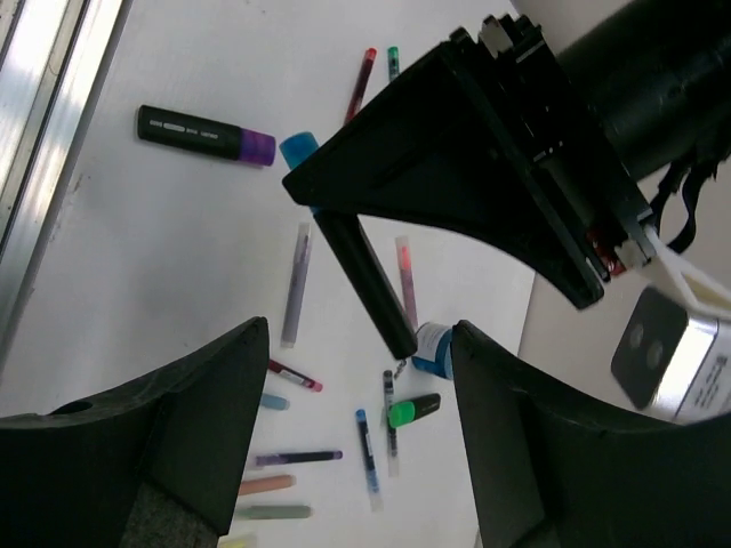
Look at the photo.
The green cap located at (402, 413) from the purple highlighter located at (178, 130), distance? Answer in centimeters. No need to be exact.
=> about 38 centimeters
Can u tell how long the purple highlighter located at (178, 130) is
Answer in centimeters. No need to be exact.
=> about 11 centimeters
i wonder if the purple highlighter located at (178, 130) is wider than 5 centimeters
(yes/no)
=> no
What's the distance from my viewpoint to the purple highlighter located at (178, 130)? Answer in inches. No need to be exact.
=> about 13 inches
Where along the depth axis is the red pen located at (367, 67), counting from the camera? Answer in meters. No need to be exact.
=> about 0.45 meters
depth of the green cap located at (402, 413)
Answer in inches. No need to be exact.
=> about 21 inches
